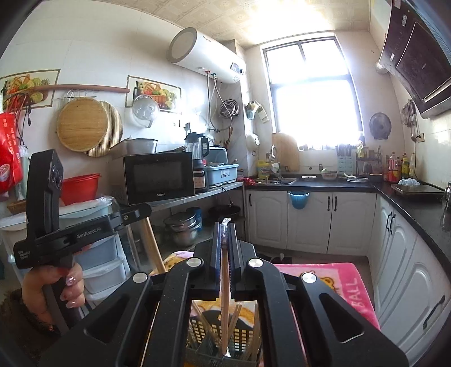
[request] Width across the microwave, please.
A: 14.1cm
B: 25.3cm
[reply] B
